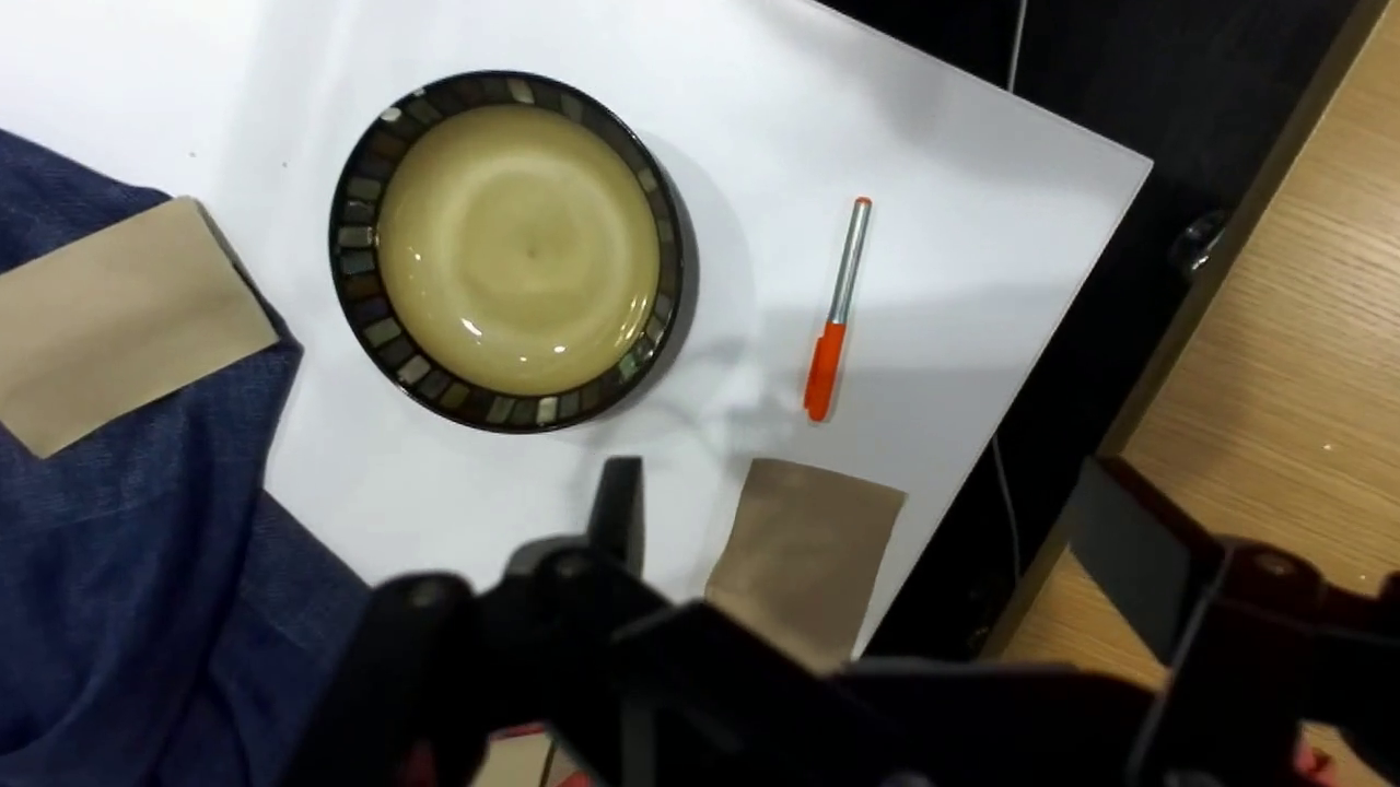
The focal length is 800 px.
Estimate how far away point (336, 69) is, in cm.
47.2
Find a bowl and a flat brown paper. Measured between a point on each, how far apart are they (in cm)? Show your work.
Bowl: pixel (520, 250), depth ≈ 48.6 cm
Flat brown paper: pixel (814, 536), depth ≈ 54.6 cm
Gap across the image ≈ 26.1 cm
Depth gap = 54.6 - 48.6 = 6.0 cm
Total distance = √(gap across the image² + depth gap²) = √(26.1² + 6.0²) = 26.8 cm
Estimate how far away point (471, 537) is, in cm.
56.2
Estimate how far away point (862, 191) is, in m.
0.478
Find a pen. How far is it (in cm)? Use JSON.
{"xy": [840, 314], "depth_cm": 49.5}
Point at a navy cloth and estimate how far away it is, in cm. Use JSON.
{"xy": [120, 580], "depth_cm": 49.8}
